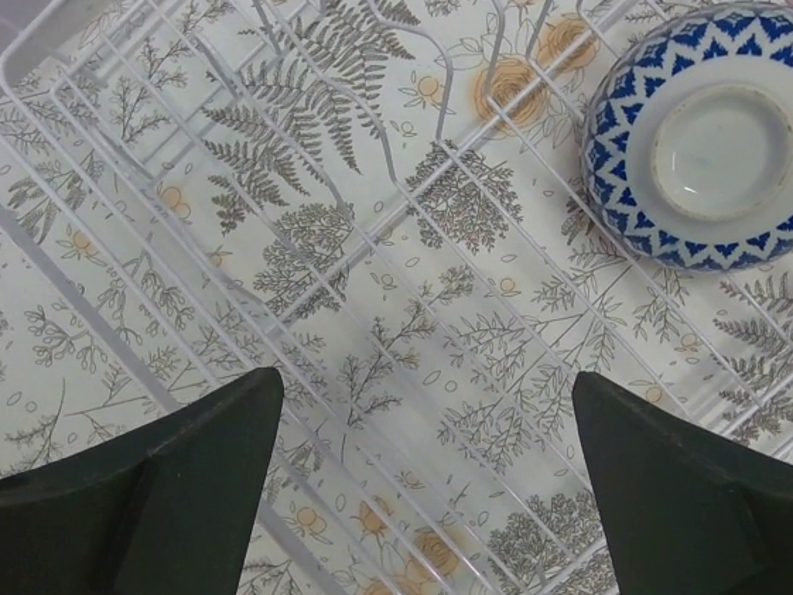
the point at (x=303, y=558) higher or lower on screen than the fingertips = lower
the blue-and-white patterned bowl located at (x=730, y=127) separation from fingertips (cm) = 15
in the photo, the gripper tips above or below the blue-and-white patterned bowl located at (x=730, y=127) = below
